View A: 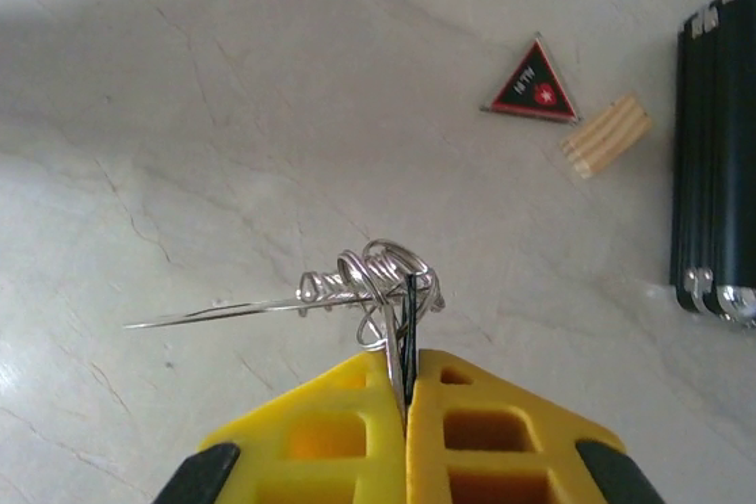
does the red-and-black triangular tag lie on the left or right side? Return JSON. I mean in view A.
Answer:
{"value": "right"}
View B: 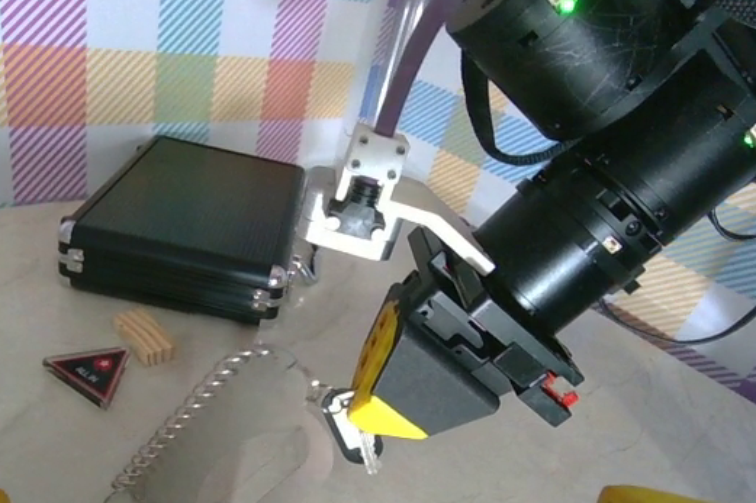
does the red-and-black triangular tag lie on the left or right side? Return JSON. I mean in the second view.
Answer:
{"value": "left"}
